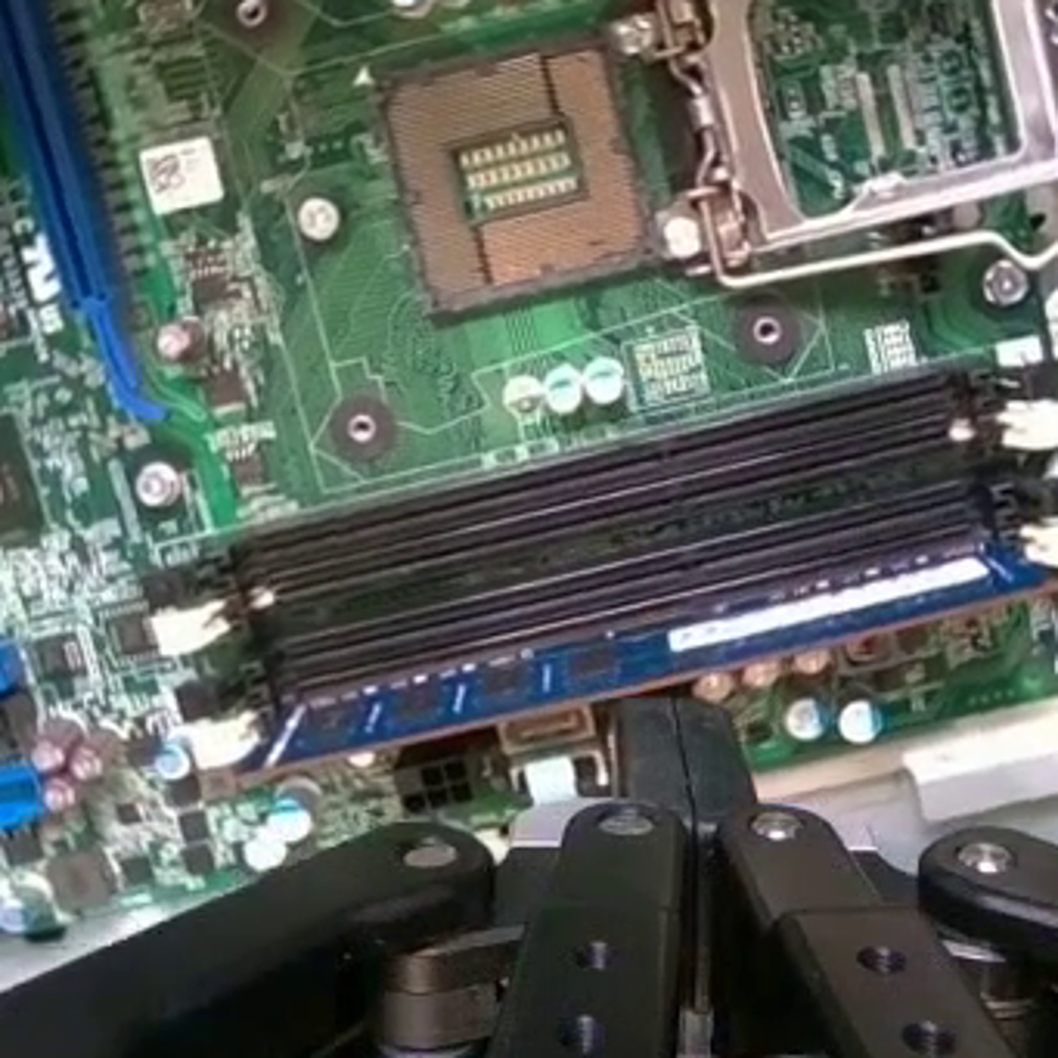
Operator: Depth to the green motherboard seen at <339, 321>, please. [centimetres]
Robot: 22
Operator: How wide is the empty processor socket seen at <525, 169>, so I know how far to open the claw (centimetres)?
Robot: 4
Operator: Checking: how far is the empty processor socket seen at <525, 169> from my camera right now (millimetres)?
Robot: 216
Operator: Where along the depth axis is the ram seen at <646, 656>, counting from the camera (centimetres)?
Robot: 20
